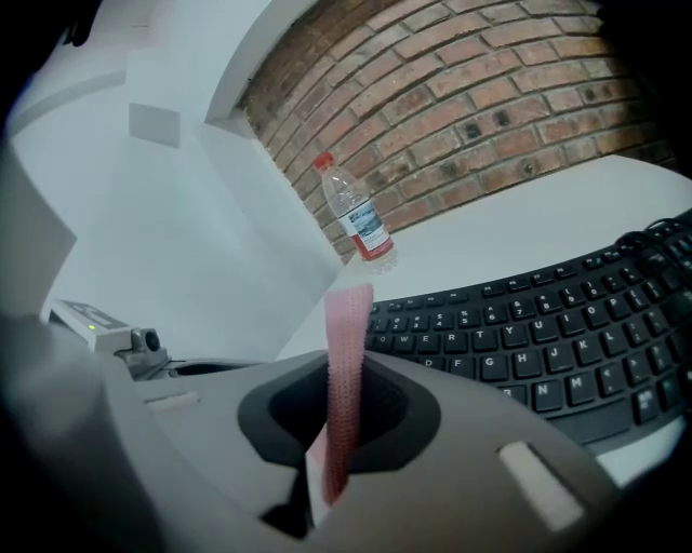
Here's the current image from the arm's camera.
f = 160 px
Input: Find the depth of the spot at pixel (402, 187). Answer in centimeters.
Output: 37 centimeters
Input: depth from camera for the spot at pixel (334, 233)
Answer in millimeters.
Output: 555 millimeters
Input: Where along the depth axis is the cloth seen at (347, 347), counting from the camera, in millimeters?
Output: 83 millimeters
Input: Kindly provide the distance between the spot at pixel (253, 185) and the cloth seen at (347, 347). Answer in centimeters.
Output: 55 centimeters
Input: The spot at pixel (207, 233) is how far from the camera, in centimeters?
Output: 33 centimeters
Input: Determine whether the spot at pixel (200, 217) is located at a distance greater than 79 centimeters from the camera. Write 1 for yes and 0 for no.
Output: 0
